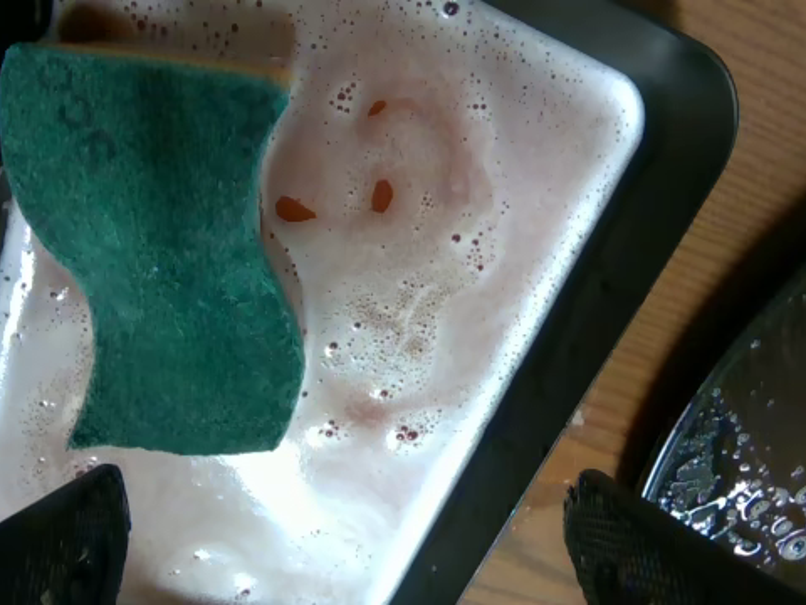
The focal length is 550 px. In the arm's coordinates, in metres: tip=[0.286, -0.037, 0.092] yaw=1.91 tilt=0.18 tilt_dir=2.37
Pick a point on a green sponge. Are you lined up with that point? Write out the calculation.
Green sponge: at (168, 252)
Where the gripper would land: (303, 328)
Gap right in the picture ~ -0.035 m
Gap up in the picture ~ 0.026 m
Picture right, in the arm's axes = (cos(yaw), sin(yaw)) = (cos(1.91), sin(1.91)) = (-0.333, 0.943)
Picture up, in the arm's axes = (-sin(yaw), cos(yaw)) = (-0.943, -0.333)
Move = gap right * picture right + gap up * picture up = -0.035 * (-0.333, 0.943) + 0.026 * (-0.943, -0.333) = (-0.013, -0.042) m
Target = tip + move = (0.286, -0.037) + (-0.013, -0.042) = (0.273, -0.079) m
Distance to move = sqrt((-0.013)**2 + (-0.042)**2) = 0.044 m
Lined up (within 0.02 m)? 0.044 >= 0.02, so no
